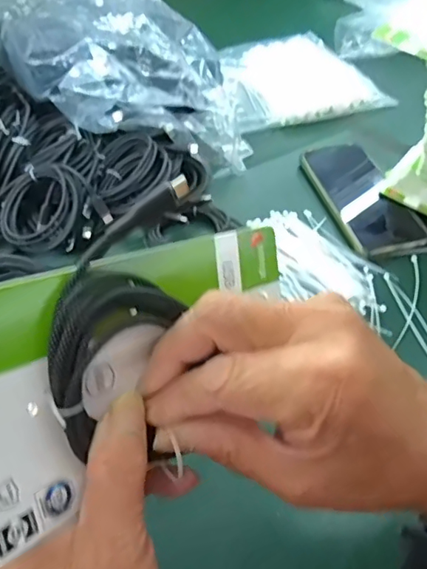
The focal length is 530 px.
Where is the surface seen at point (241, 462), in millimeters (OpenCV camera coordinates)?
(12, 74, 220)

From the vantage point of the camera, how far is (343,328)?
20.5 centimetres

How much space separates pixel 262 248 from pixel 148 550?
0.507ft

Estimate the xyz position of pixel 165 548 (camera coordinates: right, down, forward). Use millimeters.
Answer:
(-31, 172, 342)

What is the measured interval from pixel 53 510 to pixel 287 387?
0.350 feet

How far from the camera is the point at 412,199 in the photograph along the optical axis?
0.551 meters

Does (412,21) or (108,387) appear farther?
(412,21)

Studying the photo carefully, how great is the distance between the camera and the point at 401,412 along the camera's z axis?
0.207 m

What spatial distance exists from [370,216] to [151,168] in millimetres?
239

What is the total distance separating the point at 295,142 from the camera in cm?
65.2

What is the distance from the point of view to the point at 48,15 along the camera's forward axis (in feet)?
1.744

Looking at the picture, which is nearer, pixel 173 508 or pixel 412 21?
pixel 173 508

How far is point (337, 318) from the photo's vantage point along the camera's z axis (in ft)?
0.686

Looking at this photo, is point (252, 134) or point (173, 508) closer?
point (173, 508)

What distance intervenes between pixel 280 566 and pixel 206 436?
0.187 meters

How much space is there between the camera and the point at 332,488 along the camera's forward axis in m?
0.211

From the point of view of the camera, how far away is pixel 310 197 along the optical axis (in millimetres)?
579

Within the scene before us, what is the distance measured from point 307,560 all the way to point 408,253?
301 mm

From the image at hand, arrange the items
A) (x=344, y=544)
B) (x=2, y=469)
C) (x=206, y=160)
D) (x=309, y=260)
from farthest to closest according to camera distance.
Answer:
1. (x=206, y=160)
2. (x=309, y=260)
3. (x=344, y=544)
4. (x=2, y=469)

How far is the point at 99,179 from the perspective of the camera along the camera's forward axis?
56.1cm

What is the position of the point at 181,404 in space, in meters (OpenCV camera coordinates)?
(-0.013, 0.048, 0.212)

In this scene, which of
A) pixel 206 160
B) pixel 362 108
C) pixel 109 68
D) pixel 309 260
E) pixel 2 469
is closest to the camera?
pixel 2 469

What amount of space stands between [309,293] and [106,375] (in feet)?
0.970
